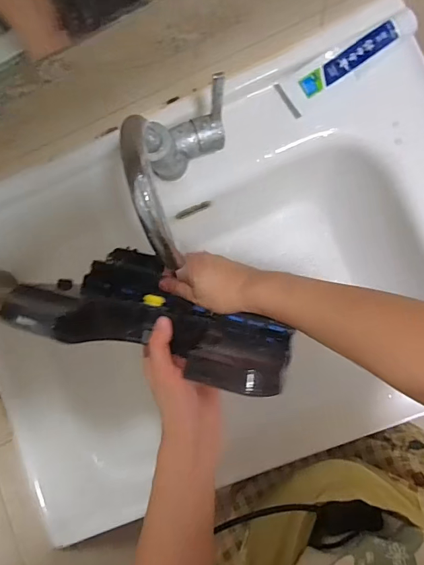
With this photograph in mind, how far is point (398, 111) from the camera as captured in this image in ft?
1.670

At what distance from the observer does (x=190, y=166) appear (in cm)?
55.1

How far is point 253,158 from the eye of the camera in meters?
0.558

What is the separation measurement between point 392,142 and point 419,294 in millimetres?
206

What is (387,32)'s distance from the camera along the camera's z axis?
490mm

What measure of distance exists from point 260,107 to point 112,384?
43.4 cm

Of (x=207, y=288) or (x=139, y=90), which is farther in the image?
(x=139, y=90)

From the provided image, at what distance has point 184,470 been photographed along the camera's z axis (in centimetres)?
37.5

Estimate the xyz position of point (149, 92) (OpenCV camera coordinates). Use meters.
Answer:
(-0.080, -0.243, 0.517)

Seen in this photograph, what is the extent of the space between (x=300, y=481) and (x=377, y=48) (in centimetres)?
52.6

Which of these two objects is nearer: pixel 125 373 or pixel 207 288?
pixel 207 288

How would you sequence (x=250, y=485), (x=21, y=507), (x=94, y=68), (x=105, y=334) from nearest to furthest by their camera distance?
1. (x=105, y=334)
2. (x=94, y=68)
3. (x=21, y=507)
4. (x=250, y=485)

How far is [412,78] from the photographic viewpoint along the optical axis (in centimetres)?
49.9

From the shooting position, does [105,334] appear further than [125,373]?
No

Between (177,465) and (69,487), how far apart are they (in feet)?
1.018

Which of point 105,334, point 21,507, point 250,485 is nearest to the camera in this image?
point 105,334

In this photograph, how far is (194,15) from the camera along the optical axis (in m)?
0.409

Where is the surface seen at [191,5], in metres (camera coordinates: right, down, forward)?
(-0.020, -0.272, 0.397)

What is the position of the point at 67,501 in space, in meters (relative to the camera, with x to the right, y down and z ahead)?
(-0.209, 0.317, 0.586)

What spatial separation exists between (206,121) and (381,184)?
249 mm

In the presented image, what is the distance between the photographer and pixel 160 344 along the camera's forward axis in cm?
39.2

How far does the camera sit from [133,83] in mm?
502

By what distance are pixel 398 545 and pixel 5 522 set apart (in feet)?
1.454
